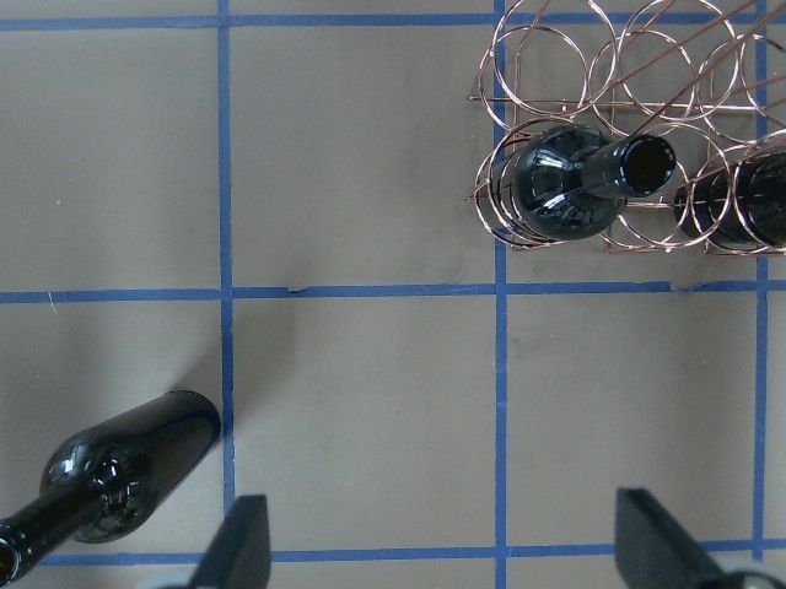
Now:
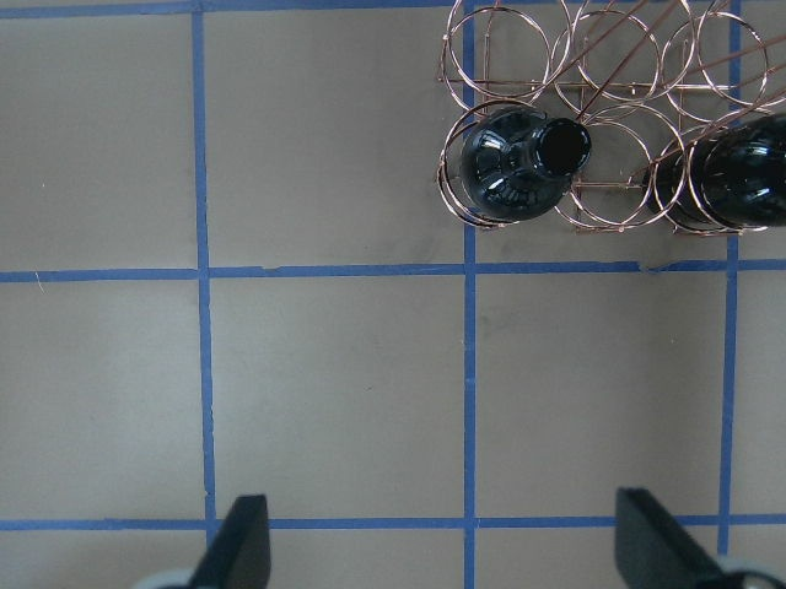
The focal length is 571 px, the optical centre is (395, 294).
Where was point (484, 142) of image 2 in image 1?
[539, 161]
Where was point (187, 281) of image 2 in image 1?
[209, 302]
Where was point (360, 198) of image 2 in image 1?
[389, 217]
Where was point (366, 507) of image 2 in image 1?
[394, 537]
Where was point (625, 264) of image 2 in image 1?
[657, 284]
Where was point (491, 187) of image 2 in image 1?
[546, 205]
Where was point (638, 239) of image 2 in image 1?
[669, 260]
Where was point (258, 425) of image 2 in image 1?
[282, 451]
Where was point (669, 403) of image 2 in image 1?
[702, 425]
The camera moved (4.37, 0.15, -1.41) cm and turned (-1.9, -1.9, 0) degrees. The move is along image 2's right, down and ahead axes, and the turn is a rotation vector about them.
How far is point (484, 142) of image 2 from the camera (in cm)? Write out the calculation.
In image 1: (539, 161)
Lens distortion: small
With the camera's turn undone = (539, 161) rotated by (1.9, 1.9, 0) degrees = (561, 140)
Parallax in x = 561 − 484 = 77 px
Pixels from centre = 561 − 395 = 166 px
Depth = (focal length × move right − pixels from centre × move ahead) / parallax = (571 × 4.37 − 166 × (-1.41)) / 77 = (2495.27 − (-234.06)) / 77 = 2729.33 / 77 = 35.4 cm
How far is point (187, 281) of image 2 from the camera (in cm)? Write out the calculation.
In image 1: (209, 302)
Lens distortion: small
With the camera's turn undone = (209, 302) rotated by (1.9, 1.9, 0) degrees = (230, 283)
Parallax in x = 230 − 187 = 43 px
Pixels from centre = 230 − 395 = -165 px
Depth = (focal length × move right − pixels from centre × move ahead) / parallax = (571 × 4.37 − (-165) × (-1.41)) / 43 = (2495.27 − 232.65) / 43 = 2262.62 / 43 = 52.6 cm
